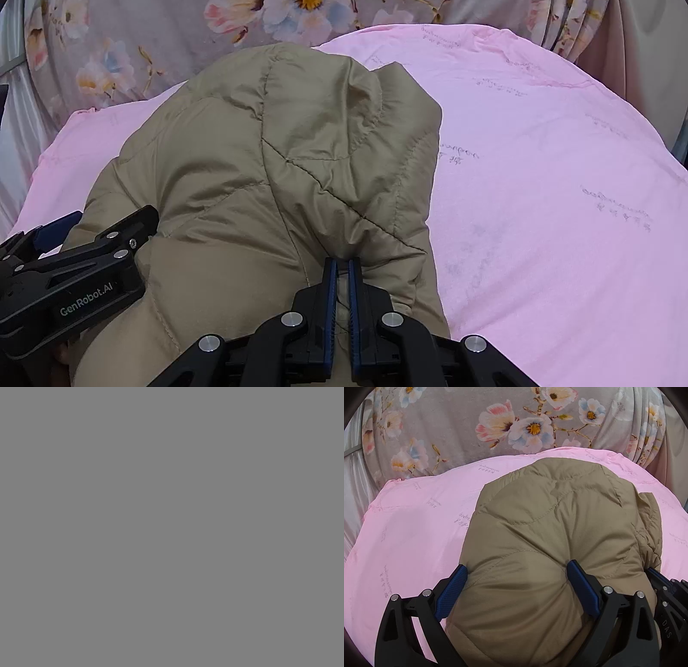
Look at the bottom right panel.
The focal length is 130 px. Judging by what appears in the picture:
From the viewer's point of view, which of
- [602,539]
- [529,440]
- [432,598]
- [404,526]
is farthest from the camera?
[529,440]

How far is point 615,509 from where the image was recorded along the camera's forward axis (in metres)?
0.112

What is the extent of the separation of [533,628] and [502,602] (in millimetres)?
30

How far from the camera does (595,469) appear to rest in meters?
0.145

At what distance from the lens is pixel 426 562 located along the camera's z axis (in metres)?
0.192

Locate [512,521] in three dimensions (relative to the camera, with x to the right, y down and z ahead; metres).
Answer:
(-0.004, -0.005, 0.127)

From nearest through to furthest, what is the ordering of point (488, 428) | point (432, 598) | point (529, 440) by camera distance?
1. point (432, 598)
2. point (488, 428)
3. point (529, 440)

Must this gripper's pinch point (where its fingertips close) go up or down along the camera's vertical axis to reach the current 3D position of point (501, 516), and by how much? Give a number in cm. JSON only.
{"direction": "up", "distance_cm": 4.5}

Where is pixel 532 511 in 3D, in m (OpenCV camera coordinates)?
(0.016, -0.015, 0.129)

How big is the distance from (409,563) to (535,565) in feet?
0.807

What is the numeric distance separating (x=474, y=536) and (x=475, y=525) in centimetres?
1.6

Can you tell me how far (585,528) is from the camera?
0.111 meters

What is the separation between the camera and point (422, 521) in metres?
0.304

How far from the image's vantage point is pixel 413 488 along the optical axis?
438 mm

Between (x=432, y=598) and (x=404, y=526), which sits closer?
(x=432, y=598)

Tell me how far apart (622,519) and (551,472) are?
0.104 m

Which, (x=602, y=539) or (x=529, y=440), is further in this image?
(x=529, y=440)

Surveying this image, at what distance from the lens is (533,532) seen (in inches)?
4.63

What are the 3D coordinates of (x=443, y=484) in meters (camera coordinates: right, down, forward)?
(-0.288, -0.169, 0.454)

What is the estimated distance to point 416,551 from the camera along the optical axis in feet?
0.711

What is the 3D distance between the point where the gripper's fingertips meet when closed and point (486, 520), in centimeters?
5.2

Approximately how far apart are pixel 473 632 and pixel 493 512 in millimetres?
119

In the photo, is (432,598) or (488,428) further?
(488,428)

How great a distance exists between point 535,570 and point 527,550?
0.061 feet

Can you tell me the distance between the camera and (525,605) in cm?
8.3

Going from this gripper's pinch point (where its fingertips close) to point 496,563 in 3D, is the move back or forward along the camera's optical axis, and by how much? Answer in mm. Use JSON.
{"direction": "back", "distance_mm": 25}

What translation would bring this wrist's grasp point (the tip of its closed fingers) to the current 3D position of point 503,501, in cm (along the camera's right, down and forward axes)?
(-1.4, -6.3, 1.7)
